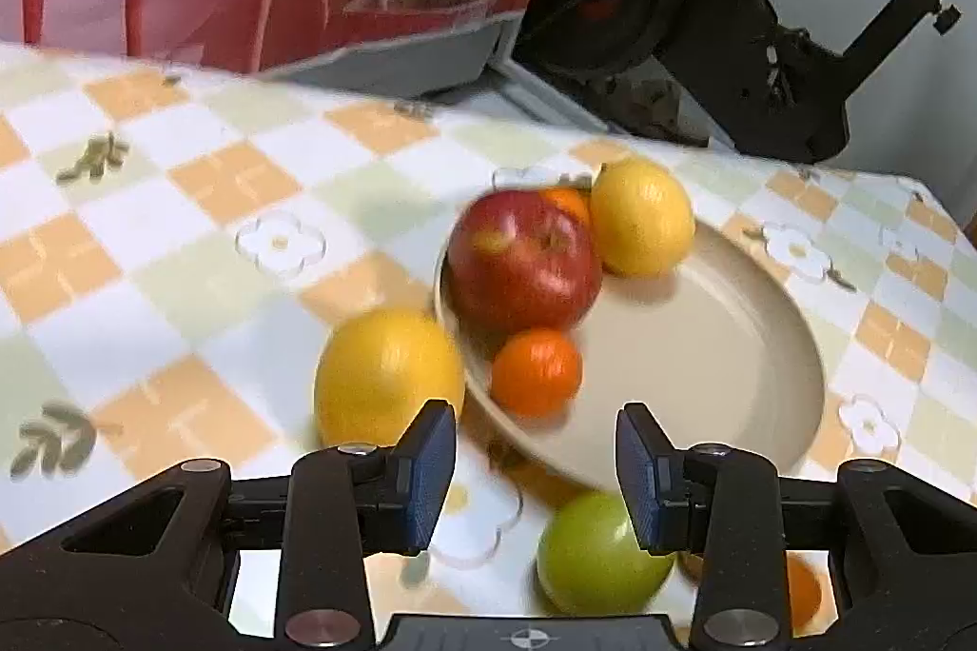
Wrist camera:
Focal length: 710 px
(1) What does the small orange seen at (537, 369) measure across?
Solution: The width of the small orange seen at (537, 369) is 3.6 centimetres.
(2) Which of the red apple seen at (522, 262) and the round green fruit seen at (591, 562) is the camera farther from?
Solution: Comparing the round green fruit seen at (591, 562) and the red apple seen at (522, 262), the more distant object is the red apple.
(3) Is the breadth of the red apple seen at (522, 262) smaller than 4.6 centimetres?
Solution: No
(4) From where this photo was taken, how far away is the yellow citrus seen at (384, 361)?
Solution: The yellow citrus seen at (384, 361) is at a depth of 23.3 centimetres.
